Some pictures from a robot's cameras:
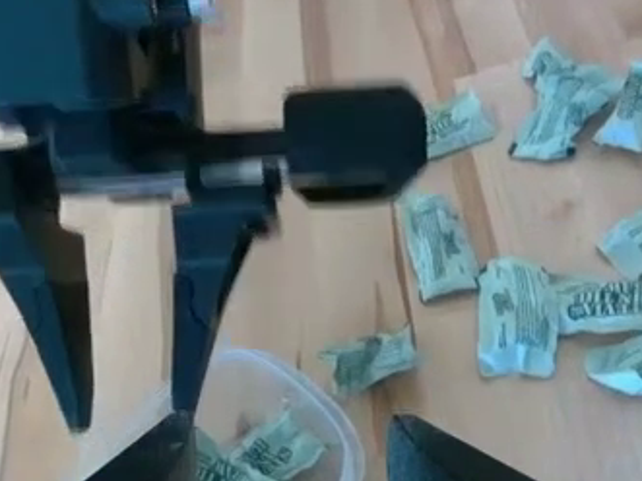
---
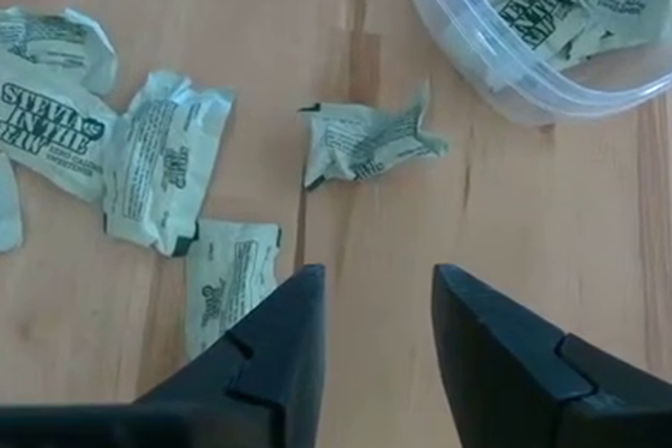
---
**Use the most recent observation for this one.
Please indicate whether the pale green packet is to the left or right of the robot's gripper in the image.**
left

